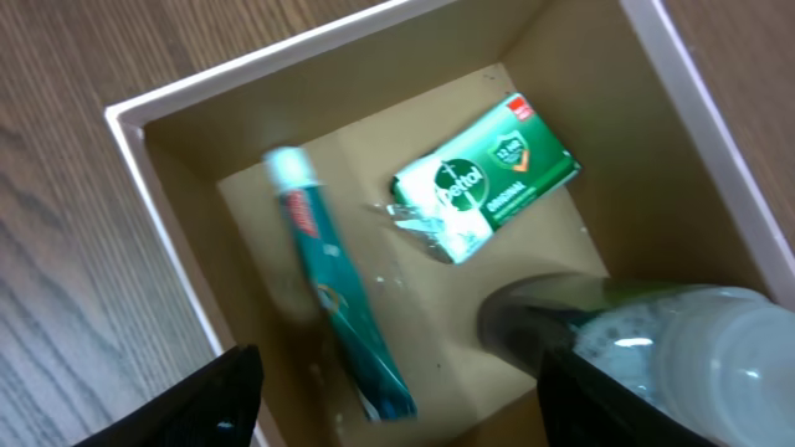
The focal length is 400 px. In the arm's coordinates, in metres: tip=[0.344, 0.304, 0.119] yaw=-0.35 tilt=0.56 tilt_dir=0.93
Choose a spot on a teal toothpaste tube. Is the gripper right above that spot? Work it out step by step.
Teal toothpaste tube: pixel (332, 273)
Going straight down, the gripper lands at: (356, 314)
Offset right in the image ≈ -0.013 m
Offset up in the image ≈ 0.020 m
Image right, in the arm's axes = (cos(yaw), sin(yaw)) = (cos(-0.35), sin(-0.35)) = (0.939, -0.343)
Image up, in the arm's axes = (-sin(yaw), cos(yaw)) = (0.343, 0.939)
Move = offset right × image right + offset up × image up = -0.013 × (0.939, -0.343) + 0.020 × (0.343, 0.939) = (-0.005, 0.023) m
Goal = tip + move = (0.344, 0.304) + (-0.005, 0.023) = (0.339, 0.327) m
Distance to move = √((-0.005)² + 0.023²) = 0.024 m
Lined up (within 0.02 m)? 0.024 ≥ 0.02, so no
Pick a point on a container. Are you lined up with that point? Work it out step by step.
Container: pixel (363, 91)
Going straight down, the gripper lands at: (356, 314)
Offset right in the image ≈ -0.001 m
Offset up in the image ≈ 0.104 m
Image right, in the arm's axes = (cos(yaw), sin(yaw)) = (cos(-0.35), sin(-0.35)) = (0.939, -0.343)
Image up, in the arm's axes = (-sin(yaw), cos(yaw)) = (0.343, 0.939)
Move = offset right × image right + offset up × image up = -0.001 × (0.939, -0.343) + 0.104 × (0.343, 0.939) = (0.035, 0.098) m
Goal = tip + move = (0.344, 0.304) + (0.035, 0.098) = (0.379, 0.402) m
Distance to move = √(0.035² + 0.098²) = 0.104 m
Lined up (within 0.02 m)? 0.104 ≥ 0.02, so no
